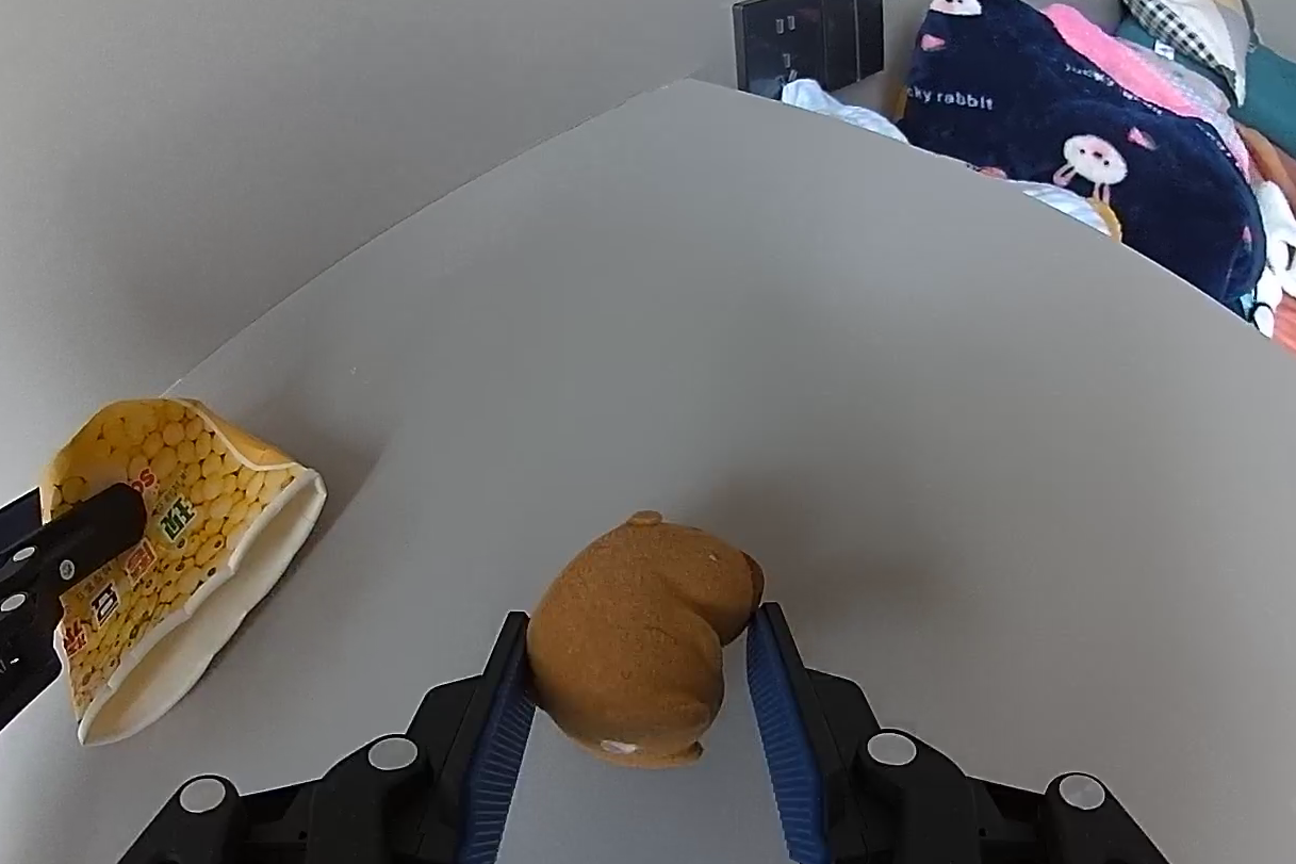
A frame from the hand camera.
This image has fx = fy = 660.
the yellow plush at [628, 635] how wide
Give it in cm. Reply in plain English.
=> Width-wise, the yellow plush at [628, 635] comes in at 3.2 cm.
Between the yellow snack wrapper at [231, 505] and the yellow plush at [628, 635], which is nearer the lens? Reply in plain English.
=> The yellow plush at [628, 635] and the yellow snack wrapper at [231, 505] differ in depth, and the closer of them is the yellow plush.
